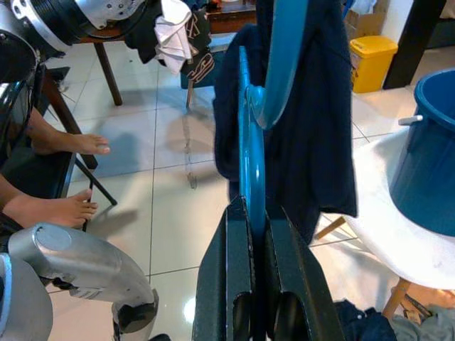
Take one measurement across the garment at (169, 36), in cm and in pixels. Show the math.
Physical span ≈ 10.3 cm
Opposite edges: (156, 37), (187, 36)
Apparent span = √((187 - 156)² + (37 - 36)²) = 31 px
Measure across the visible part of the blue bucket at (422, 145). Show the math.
Physical span ≈ 34.8 cm
Opposite edges: (422, 78), (422, 226)
Apparent span = 226 - 78 = 148 px
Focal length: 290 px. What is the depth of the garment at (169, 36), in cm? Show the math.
Depth = focal length × physical span / apparent span = 290 × 10.3 / 31 = 96.4 cm
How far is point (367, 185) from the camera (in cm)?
77.0
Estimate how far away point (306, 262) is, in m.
0.073
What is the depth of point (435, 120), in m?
0.542
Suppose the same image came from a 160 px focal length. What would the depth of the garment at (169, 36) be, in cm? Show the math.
Depth = focal length × physical span / apparent span = 160 × 10.3 / 31 = 53.2 cm
